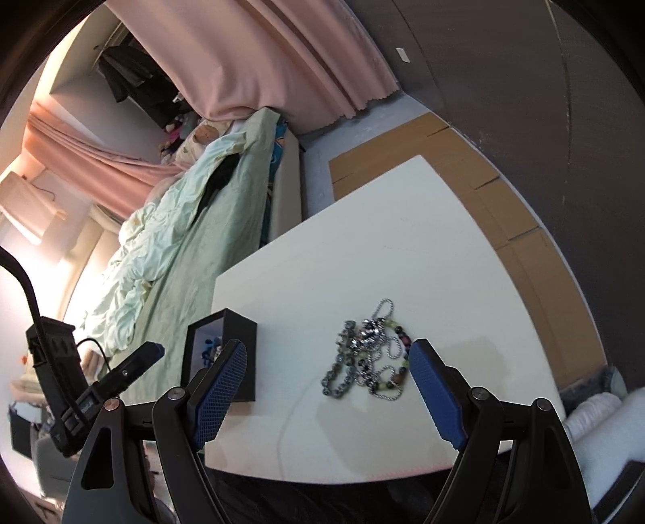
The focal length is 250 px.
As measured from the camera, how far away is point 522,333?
15.0 centimetres

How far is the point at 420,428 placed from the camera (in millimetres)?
167

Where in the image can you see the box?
(238,335)

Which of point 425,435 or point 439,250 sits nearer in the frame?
point 425,435

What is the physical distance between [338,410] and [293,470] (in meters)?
0.09

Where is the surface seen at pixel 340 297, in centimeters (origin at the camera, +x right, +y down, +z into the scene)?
(1.6, 2.3, 28.4)

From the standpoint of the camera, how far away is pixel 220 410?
0.257ft

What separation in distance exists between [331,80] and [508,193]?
3.943 ft

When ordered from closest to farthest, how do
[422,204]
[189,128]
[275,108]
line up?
[422,204], [275,108], [189,128]

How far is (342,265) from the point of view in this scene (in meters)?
0.30

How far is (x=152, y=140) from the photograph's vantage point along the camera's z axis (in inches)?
68.10

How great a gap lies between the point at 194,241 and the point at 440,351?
737mm

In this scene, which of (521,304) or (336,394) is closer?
(521,304)

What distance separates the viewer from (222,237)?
59.0cm

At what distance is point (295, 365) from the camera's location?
27.3 cm

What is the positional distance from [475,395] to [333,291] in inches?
9.15

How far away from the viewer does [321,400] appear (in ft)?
0.76

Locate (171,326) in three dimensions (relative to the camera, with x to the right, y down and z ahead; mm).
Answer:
(-380, 120, 519)
